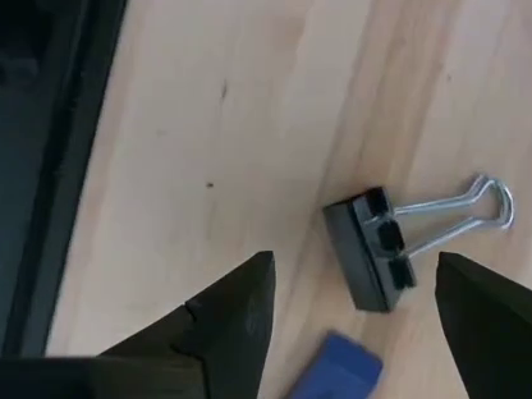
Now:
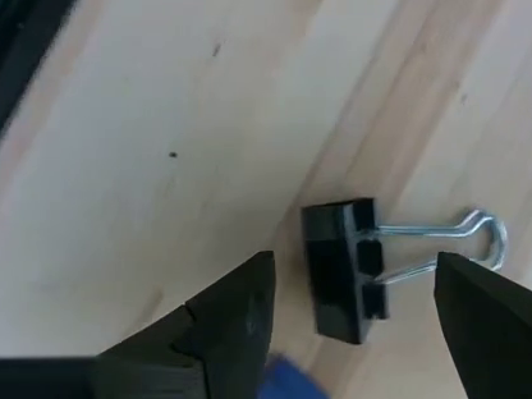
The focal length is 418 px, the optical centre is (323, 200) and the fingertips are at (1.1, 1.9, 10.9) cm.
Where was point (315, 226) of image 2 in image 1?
[335, 221]
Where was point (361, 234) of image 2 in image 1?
[378, 219]
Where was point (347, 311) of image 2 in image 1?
[378, 286]
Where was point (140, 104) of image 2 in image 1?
[174, 150]
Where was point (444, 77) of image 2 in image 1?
[427, 62]
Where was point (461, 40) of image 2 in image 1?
[436, 25]
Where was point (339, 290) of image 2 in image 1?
[365, 272]
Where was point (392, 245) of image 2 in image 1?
[409, 222]
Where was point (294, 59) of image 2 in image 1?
[291, 81]
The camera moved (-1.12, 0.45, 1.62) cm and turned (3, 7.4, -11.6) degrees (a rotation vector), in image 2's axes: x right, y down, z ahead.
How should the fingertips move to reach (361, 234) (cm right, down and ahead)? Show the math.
In image 1: (378, 219)
Lens distortion: small
Without the rotation = (378, 219) rotated by (-3, -7.4, 11.6) degrees = (317, 246)
Disparity in x = 317 - 361 = -44 px
Pixels from centre = 317 - 323 = -6 px
Depth = (focal length × move right - pixels from centre × move ahead) / disparity = (418 × (-1.12) - (-6) × 1.62) / (-44) = (-468.16 - (-9.72)) / (-44) = -458.44 / (-44) = 10.4 cm
Right of the camera = (x - centre x) × depth / focal length = (361 - 323) × 10.4 / 418 = 0.9 cm
Down from the camera = (y - centre y) × depth / focal length = (234 - 200) × 10.4 / 418 = 0.8 cm
Offset = (right, down, depth) - fingertips = (0.9, 0.8, 10.4) - (1.1, 1.9, 10.9) = (-0.2, -1.1, -0.5) cm
Is that point where the fingertips would close? maybe
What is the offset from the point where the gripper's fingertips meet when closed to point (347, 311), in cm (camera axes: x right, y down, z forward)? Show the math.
In image 1: (378, 286)
Lens distortion: small
Without the rotation = (378, 286) rotated by (-3, -7.4, 11.6) degrees = (304, 312)
Disparity in x = 304 - 347 = -43 px
Pixels from centre = 304 - 323 = -19 px
Depth = (focal length × move right - pixels from centre × move ahead) / disparity = (418 × (-1.12) - (-19) × 1.62) / (-43) = (-468.16 - (-30.78)) / (-43) = -437.38 / (-43) = 10.2 cm
Right of the camera = (x - centre x) × depth / focal length = (347 - 323) × 10.2 / 418 = 0.6 cm
Down from the camera = (y - centre y) × depth / focal length = (311 - 200) × 10.2 / 418 = 2.7 cm
Offset = (right, down, depth) - fingertips = (0.6, 2.7, 10.2) - (1.1, 1.9, 10.9) = (-0.5, 0.8, -0.7) cm
Is that point where the fingertips would close? yes
